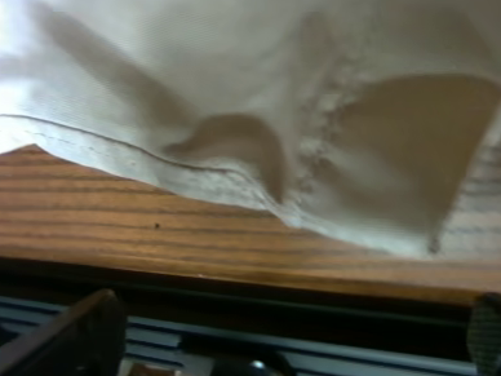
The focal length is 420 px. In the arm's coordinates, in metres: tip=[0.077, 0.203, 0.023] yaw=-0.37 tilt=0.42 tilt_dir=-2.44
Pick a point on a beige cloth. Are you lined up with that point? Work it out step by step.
Beige cloth: pixel (273, 70)
Spot straight below the gripper: (322, 198)
Gap right in the image ≈ -0.012 m
Gap up in the image ≈ 0.042 m
Image right, in the arm's axes = (cos(yaw), sin(yaw)) = (cos(-0.37), sin(-0.37)) = (0.932, -0.362)
Image up, in the arm's axes = (-sin(yaw), cos(yaw)) = (0.362, 0.932)
Move = gap right × image right + gap up × image up = -0.012 × (0.932, -0.362) + 0.042 × (0.362, 0.932) = (0.004, 0.043) m
New position = tip + move = (0.077, 0.203) + (0.004, 0.043) = (0.081, 0.246) m
Length of the move = √(0.004² + 0.043²) = 0.043 m
Lined up (within 0.02 m)? 0.043 ≥ 0.02, so no
